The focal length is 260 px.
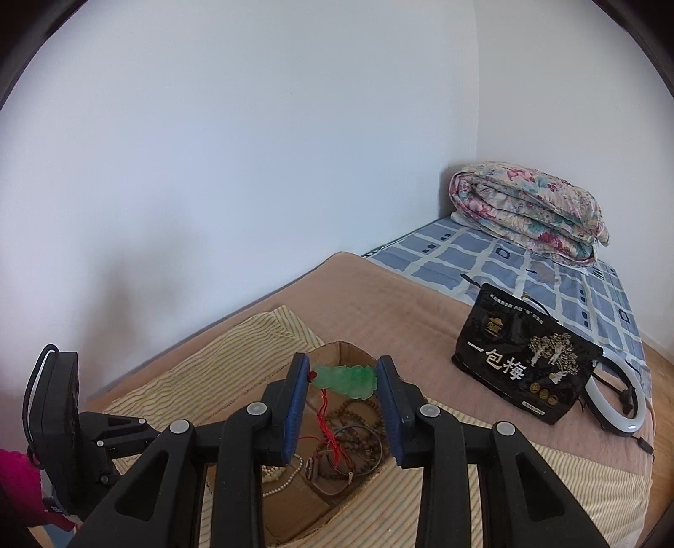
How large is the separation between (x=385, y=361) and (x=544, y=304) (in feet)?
2.38

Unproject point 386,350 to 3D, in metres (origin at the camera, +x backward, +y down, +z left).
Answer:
(-0.440, 0.100, -0.084)

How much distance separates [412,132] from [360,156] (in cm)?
27.9

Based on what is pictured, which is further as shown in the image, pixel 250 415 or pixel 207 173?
pixel 207 173

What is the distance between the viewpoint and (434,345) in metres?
0.45

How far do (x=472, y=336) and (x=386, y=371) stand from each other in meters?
0.33

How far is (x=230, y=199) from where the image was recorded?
0.42 metres

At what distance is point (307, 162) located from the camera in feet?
1.66

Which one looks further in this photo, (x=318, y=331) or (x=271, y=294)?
(x=271, y=294)

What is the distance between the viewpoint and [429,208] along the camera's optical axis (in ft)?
3.33

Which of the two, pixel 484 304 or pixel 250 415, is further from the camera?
pixel 484 304

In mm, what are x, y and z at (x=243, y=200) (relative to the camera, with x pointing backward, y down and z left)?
(-443, -174, 177)

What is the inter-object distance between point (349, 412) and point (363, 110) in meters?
0.66

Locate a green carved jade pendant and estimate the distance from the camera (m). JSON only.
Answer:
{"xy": [346, 380], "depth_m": 0.117}

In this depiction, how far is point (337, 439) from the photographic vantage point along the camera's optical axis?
29.6 cm

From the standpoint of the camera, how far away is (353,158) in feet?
1.95

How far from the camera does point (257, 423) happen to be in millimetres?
70

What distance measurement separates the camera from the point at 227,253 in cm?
46.7
